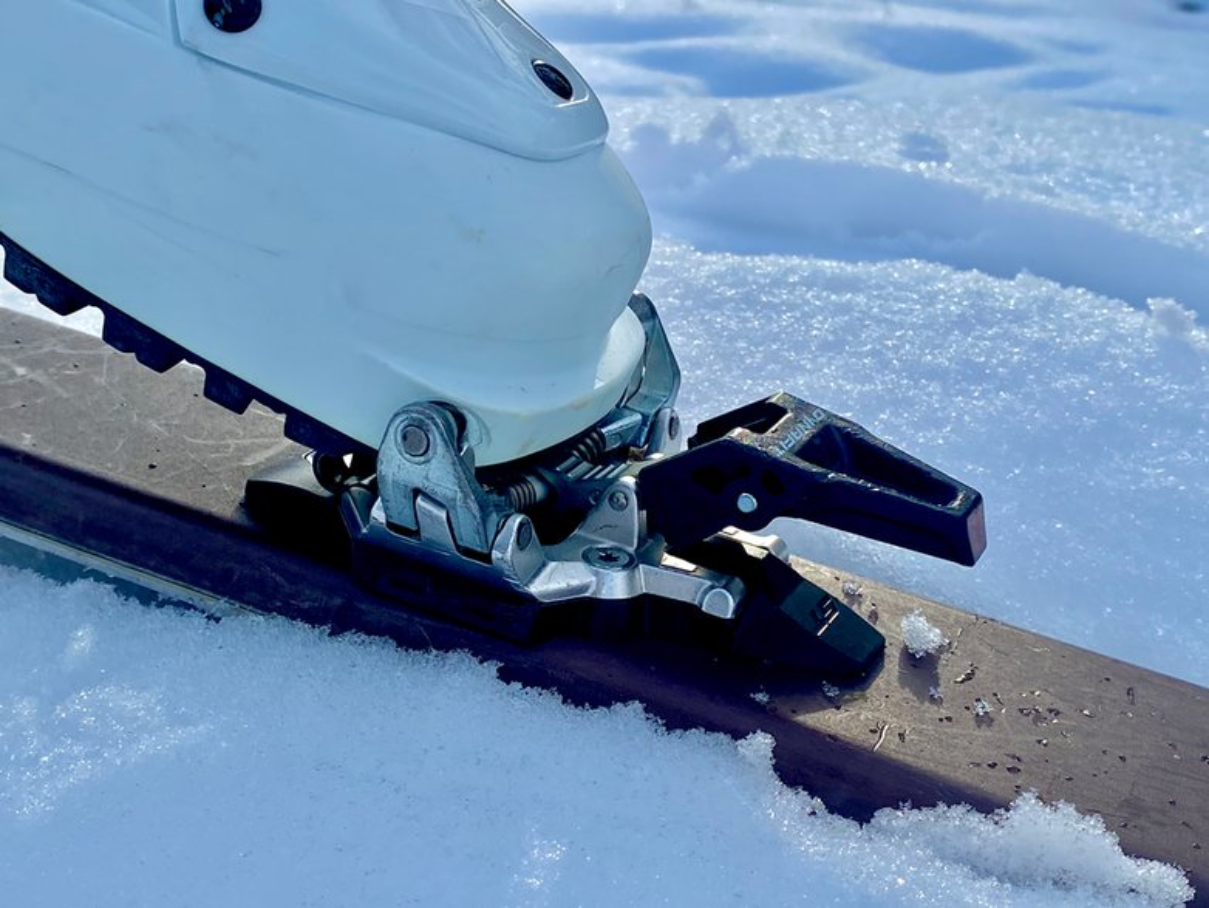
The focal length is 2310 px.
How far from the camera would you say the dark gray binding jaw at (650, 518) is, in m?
0.387 metres.
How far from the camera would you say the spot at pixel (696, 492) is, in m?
0.377 metres.
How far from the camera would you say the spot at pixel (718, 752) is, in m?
0.375 metres.
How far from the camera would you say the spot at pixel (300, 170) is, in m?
0.360 metres.
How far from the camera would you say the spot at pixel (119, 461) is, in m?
0.429 metres.
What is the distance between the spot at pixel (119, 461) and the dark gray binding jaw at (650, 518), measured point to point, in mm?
107 millimetres.
